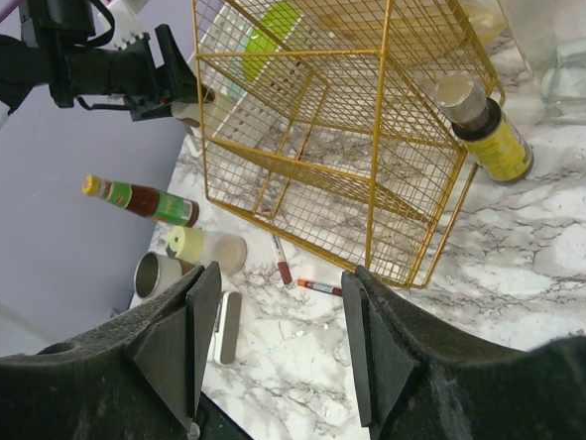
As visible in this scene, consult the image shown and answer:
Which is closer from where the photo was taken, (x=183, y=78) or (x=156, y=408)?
(x=156, y=408)

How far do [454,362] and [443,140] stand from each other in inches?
15.91

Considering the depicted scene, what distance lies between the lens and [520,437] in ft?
0.128

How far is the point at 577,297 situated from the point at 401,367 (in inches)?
12.85

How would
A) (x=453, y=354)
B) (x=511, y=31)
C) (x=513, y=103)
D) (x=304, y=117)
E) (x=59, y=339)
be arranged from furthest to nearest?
(x=59, y=339), (x=304, y=117), (x=513, y=103), (x=511, y=31), (x=453, y=354)

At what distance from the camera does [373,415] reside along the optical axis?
96 millimetres

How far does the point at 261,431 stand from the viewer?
498 mm

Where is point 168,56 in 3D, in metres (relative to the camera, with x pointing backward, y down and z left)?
(-0.518, -0.217, 0.166)

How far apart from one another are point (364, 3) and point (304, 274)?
0.317 metres

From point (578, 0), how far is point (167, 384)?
286mm

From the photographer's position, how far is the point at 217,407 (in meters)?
0.563

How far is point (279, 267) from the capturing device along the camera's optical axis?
1.761 feet

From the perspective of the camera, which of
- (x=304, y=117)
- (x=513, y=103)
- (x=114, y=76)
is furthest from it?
(x=304, y=117)

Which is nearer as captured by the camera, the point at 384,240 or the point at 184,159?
the point at 384,240

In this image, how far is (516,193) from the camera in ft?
1.189

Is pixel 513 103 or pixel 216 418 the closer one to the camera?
pixel 513 103

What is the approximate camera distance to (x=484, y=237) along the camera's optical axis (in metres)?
0.372

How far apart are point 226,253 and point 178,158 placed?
12.95 inches

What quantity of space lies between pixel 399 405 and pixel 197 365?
6.5 centimetres

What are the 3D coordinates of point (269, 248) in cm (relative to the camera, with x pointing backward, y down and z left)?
(-56.9, 4.1, 3.5)

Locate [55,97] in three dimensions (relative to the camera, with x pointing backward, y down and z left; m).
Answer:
(-0.441, -0.139, 0.271)

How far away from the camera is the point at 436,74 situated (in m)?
0.449

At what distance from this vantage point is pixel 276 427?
484mm
